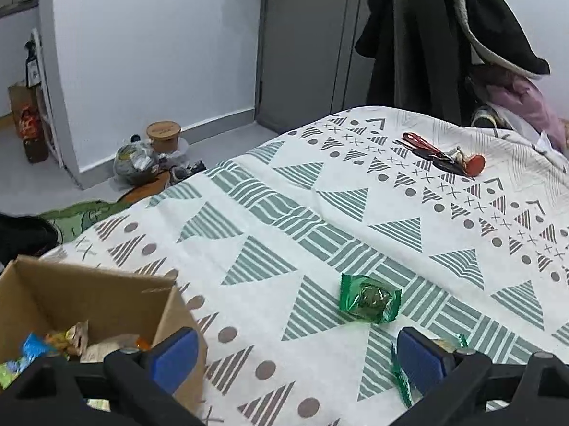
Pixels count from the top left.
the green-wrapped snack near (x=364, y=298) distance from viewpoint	12.2 in
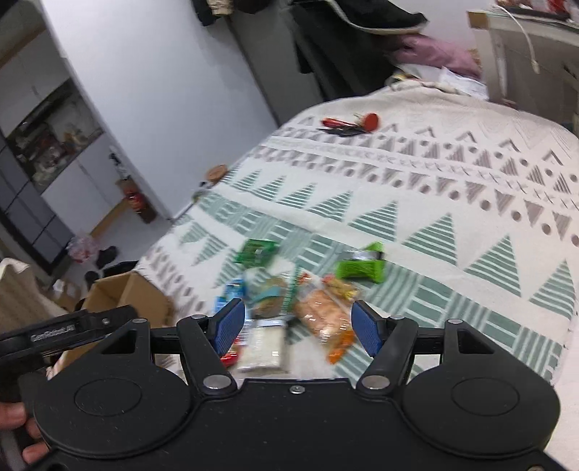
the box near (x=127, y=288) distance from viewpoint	12.6 in
